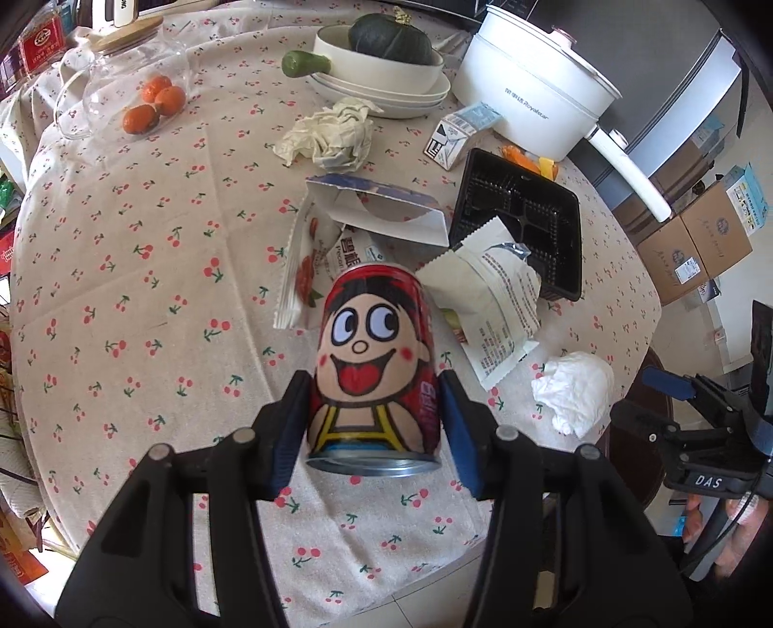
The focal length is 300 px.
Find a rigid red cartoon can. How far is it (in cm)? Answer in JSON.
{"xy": [374, 421], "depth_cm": 8.5}
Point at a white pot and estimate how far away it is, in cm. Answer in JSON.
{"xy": [549, 94], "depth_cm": 24.7}
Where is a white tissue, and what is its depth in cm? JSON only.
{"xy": [575, 384], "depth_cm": 16.5}
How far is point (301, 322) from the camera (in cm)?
15.3
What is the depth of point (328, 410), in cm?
9.2
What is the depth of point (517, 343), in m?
0.180
